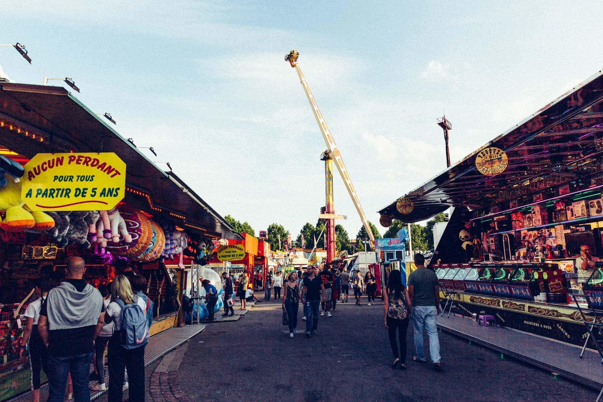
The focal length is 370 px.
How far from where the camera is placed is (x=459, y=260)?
54.4 feet

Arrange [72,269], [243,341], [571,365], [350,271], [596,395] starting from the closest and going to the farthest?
[72,269]
[596,395]
[571,365]
[243,341]
[350,271]

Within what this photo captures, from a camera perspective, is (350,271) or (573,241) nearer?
(573,241)

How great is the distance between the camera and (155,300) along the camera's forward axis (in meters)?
12.1

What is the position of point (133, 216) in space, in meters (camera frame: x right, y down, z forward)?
(-3.30, 0.31, 7.26)

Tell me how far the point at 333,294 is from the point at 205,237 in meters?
5.96

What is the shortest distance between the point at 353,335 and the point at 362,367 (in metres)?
3.38

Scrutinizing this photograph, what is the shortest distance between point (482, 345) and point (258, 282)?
26692mm

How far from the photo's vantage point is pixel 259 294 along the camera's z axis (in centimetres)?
3003

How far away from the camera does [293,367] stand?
6801mm

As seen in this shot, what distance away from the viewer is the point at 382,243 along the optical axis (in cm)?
2628

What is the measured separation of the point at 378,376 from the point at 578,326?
4318mm

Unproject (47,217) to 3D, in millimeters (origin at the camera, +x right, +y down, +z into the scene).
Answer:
(-3299, 210, 4805)

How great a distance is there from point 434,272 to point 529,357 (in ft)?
7.25

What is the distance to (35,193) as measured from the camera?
429cm

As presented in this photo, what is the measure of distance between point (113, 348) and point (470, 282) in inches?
403

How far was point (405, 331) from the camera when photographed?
655cm

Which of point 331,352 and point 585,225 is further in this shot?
point 585,225

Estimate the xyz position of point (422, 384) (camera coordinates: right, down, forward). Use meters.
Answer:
(1.84, 2.78, 5.61)

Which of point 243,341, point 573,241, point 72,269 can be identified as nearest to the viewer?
point 72,269

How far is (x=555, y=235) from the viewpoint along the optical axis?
11.9 metres

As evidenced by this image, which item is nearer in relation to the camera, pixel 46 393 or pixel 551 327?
pixel 46 393

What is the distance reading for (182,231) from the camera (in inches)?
451
